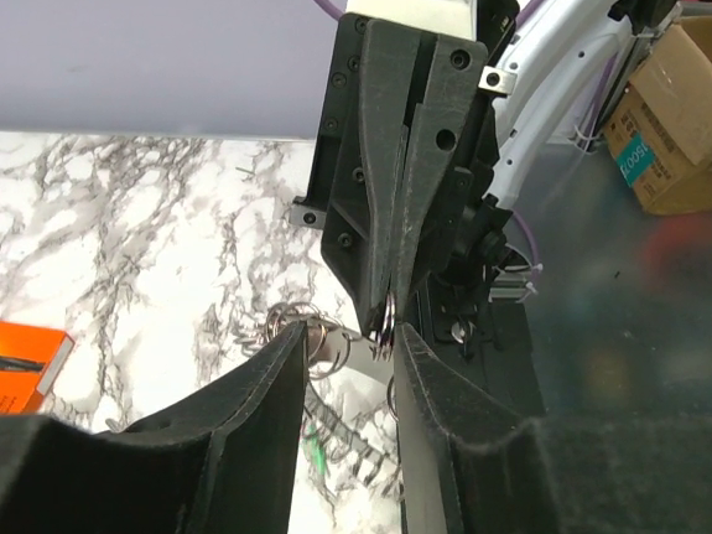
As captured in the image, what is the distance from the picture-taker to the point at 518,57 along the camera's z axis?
348 millimetres

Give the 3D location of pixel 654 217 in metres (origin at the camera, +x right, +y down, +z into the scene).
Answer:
(0.434, -0.072, 0.688)

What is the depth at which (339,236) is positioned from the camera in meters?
0.22

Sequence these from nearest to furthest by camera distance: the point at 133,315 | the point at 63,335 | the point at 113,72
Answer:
the point at 63,335, the point at 133,315, the point at 113,72

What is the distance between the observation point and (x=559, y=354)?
54.9cm

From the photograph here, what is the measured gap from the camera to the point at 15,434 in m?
0.03

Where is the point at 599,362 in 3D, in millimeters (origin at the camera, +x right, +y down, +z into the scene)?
(280, 110, 545)

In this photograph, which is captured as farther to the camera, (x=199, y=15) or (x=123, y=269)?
(x=199, y=15)

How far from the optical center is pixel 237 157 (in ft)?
2.38

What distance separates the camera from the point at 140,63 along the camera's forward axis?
0.70 metres

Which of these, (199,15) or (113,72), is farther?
(113,72)

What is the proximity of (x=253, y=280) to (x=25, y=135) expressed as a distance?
44.6 cm

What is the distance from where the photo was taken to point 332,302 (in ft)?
1.90

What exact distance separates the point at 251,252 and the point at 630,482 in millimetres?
609

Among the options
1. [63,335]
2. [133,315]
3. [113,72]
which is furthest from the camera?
[113,72]

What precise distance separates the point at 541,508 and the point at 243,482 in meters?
0.05

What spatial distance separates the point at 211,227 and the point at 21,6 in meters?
0.38

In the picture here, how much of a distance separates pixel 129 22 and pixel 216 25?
115 millimetres

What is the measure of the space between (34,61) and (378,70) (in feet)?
2.39

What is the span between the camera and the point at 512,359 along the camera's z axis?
54.1 centimetres

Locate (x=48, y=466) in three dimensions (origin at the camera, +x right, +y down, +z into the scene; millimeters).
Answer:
(-21, 14, 34)

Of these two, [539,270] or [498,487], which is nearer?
[498,487]

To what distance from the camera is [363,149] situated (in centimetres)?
18.2
